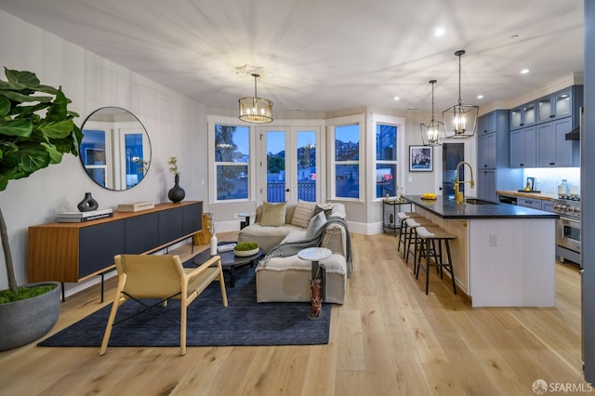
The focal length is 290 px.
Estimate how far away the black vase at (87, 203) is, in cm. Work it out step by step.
Edges: (76, 206), (99, 206)
Actual size ~ 24.7 cm
Size in the image = 99 - 76 = 23 px
Distance from the camera = focal length * actual size / size in the image = 290 * 24.7 / 23 = 311.4 cm
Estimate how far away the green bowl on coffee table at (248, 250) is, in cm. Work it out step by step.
Edges: (233, 251), (259, 247)
Actual size ~ 32.1 cm
Size in the image = sqrt((259 - 233)**2 + (251 - 247)**2) = 26 px
Distance from the camera = focal length * actual size / size in the image = 290 * 32.1 / 26 = 358.0 cm
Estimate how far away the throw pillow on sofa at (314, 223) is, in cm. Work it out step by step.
Edges: (324, 212), (305, 239)
Actual size ~ 40.6 cm
Size in the image = sqrt((324 - 305)**2 + (239 - 212)**2) = 33 px
Distance from the camera = focal length * actual size / size in the image = 290 * 40.6 / 33 = 356.8 cm
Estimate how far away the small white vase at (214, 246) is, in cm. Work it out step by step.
Edges: (214, 234), (213, 255)
Actual size ~ 24.7 cm
Size in the image = sqrt((214 - 213)**2 + (255 - 234)**2) = 21 px
Distance from the camera = focal length * actual size / size in the image = 290 * 24.7 / 21 = 341.1 cm
